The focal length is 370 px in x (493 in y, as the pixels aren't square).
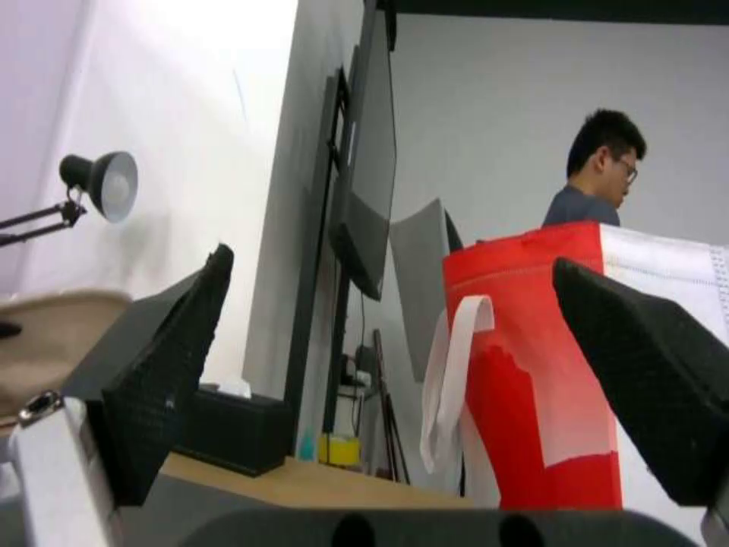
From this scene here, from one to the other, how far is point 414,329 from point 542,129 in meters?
1.809

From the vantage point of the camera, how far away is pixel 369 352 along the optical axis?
2610 mm

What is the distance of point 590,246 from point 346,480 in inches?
24.12

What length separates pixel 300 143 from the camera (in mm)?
1078

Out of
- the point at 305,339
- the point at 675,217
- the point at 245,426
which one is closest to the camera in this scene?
the point at 245,426

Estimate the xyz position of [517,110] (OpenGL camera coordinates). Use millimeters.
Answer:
(1230, 987, -2965)

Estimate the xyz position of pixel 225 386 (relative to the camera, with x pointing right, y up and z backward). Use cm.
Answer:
(-29.5, -17.9, -77.7)

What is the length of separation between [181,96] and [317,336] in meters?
0.671

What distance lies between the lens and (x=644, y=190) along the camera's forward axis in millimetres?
2653

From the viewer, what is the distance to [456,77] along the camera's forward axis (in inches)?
123.27

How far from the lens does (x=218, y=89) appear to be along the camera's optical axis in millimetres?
983

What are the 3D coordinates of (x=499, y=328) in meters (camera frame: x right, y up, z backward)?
(0.118, -0.037, -0.326)

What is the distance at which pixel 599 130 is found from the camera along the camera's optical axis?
1.139 metres

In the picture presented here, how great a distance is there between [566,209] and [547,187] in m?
1.913

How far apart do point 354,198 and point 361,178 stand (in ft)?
0.244

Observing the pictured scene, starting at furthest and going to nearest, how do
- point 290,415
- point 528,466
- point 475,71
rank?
1. point 475,71
2. point 290,415
3. point 528,466

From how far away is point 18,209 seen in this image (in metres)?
1.015

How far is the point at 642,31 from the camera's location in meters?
2.863

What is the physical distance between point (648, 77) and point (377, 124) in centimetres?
282.6

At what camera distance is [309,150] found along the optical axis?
45.34 inches

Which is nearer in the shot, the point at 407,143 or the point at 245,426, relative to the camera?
the point at 245,426

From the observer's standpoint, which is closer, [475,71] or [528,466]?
[528,466]

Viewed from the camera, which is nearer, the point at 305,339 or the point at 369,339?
the point at 305,339
